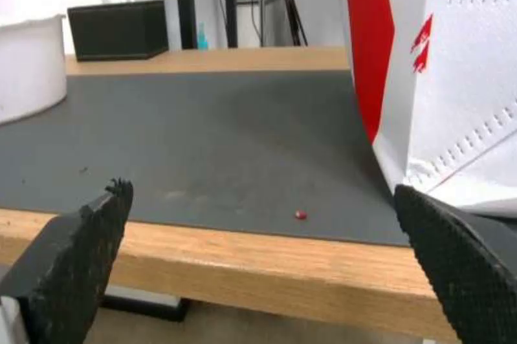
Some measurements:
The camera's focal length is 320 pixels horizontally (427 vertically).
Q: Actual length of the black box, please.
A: 23.0 centimetres
